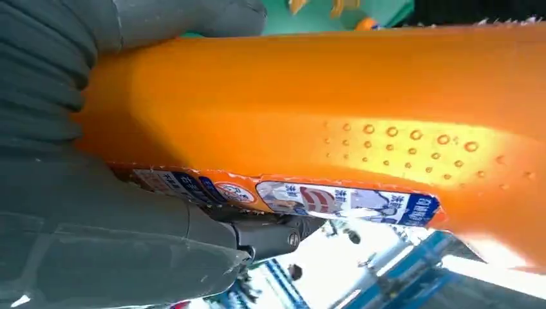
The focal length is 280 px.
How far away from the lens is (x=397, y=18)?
32.62 inches
